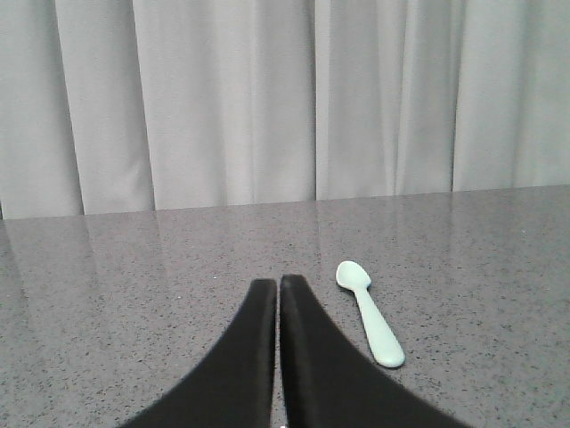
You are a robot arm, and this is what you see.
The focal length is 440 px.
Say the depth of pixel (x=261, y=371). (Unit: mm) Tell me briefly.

The distance from the camera to pixel (x=261, y=371) is 74 millimetres.

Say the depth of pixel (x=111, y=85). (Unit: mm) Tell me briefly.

The distance from the camera to pixel (x=111, y=85) is 696 millimetres.

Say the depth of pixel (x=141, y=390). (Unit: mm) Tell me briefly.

The distance from the camera to pixel (x=141, y=390) is 311 millimetres.

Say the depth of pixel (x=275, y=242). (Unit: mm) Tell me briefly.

The distance from the camera to pixel (x=275, y=242) is 566 millimetres.

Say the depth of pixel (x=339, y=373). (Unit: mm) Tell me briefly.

The distance from the camera to pixel (x=339, y=373) is 73 millimetres.

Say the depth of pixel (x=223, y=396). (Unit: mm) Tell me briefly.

The distance from the camera to pixel (x=223, y=396) is 66 millimetres.

